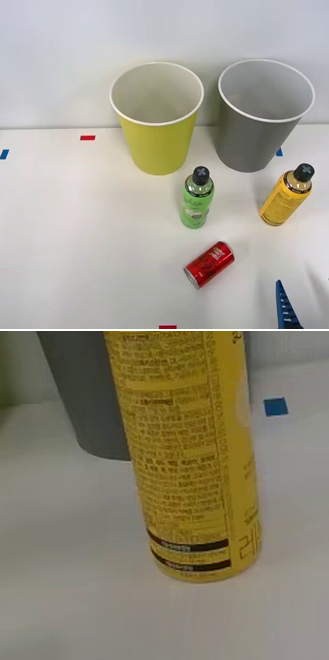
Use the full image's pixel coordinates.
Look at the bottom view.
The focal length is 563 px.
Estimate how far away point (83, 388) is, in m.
0.422
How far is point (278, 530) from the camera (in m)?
0.332
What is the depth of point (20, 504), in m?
0.413
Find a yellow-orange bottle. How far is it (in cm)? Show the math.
Pixel: (179, 383)
Opposite edges: (110, 368), (245, 349)
Size in pixels = √((245 − 110)² + (368 − 349)²) = 136 px
Physical size ≈ 6.1 cm
Distance = focal length × physical size ÷ size in pixels = 563 × 6.1 ÷ 136 = 25.3 cm
